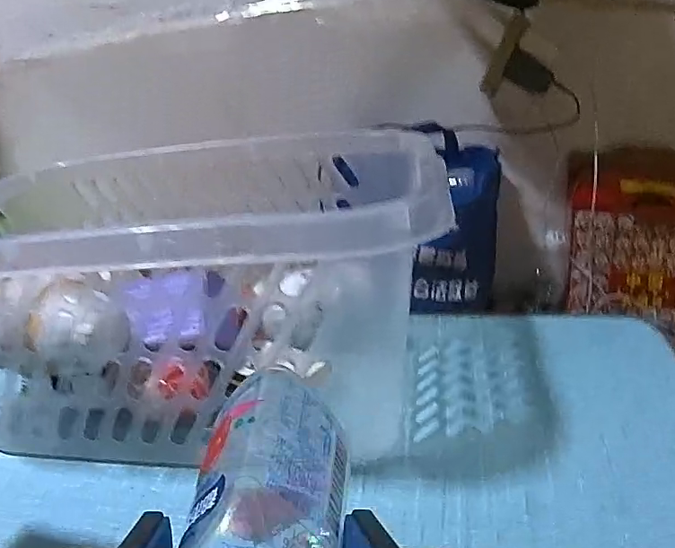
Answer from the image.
Operator: Estimate how far from the lens the spot at pixel (60, 78) is. I need it in cm.
Robot: About 109.5 centimeters.
Operator: Which one's nearer, the spot at pixel (420, 99) or the spot at pixel (187, 433)?
Robot: The spot at pixel (187, 433), by the look of it.
Operator: In this picture, how far from the camera is the spot at pixel (376, 349) (cm)?
Robot: Looks like 27.8 centimeters.
Operator: From the camera's point of view, is the spot at pixel (664, 464) more than 19 centimeters away? (yes/no)
Robot: Yes
Operator: Which is at less depth: the spot at pixel (618, 475) or the spot at pixel (642, 36)?
Robot: the spot at pixel (618, 475)
Operator: Tell me the distance between the spot at pixel (618, 475) and the spot at pixel (187, 433). I need it in cm.
Robot: Looks like 20.3 centimeters.
Operator: what's the real distance the spot at pixel (664, 464) to the spot at pixel (642, 36)
I need it in cm.
Robot: The distance is about 82.0 centimeters.
